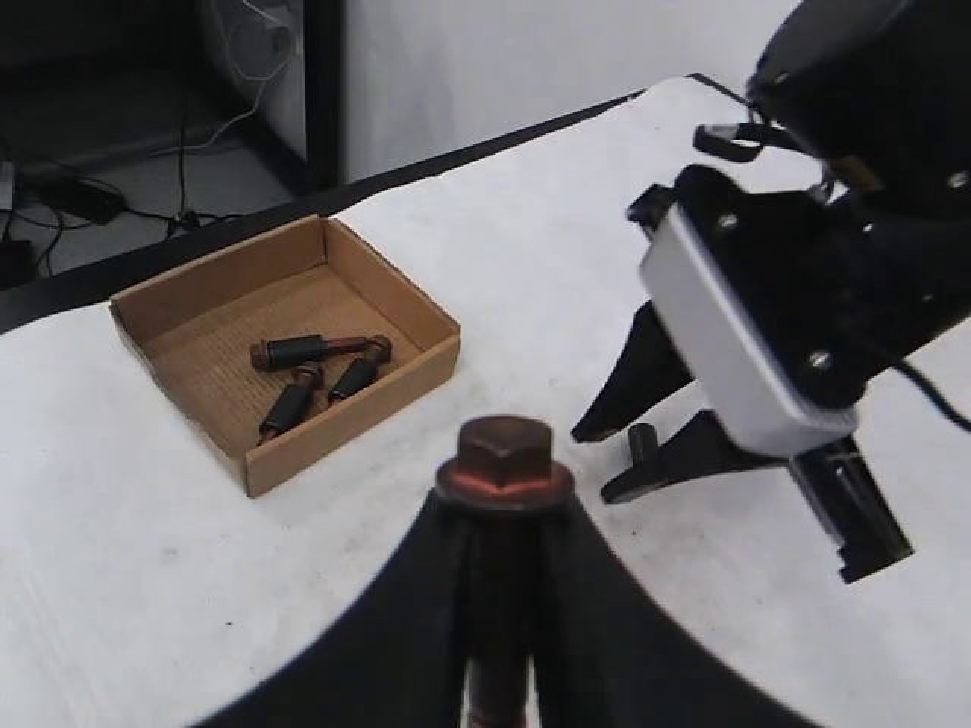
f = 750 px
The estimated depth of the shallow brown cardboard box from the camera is 54.8 centimetres.
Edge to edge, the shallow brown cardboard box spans 16.2 centimetres.
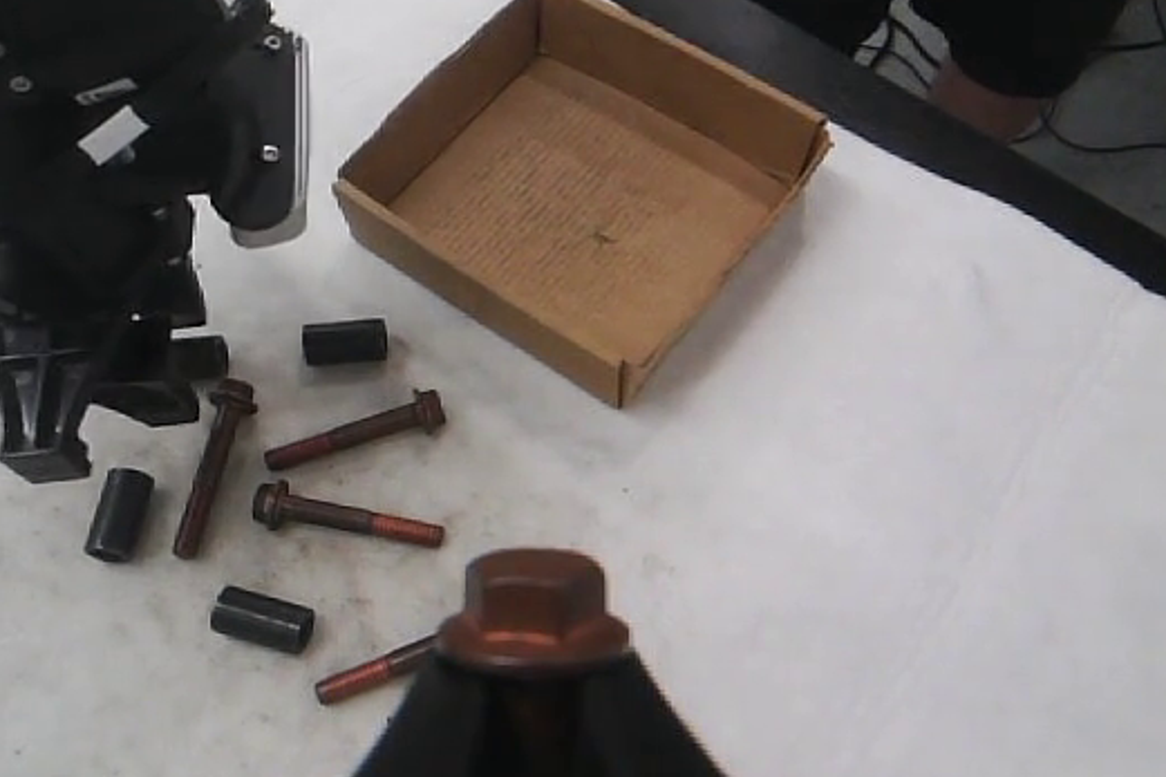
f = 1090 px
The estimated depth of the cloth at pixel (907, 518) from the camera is 43.8 centimetres.
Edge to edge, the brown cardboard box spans 16.1 centimetres.
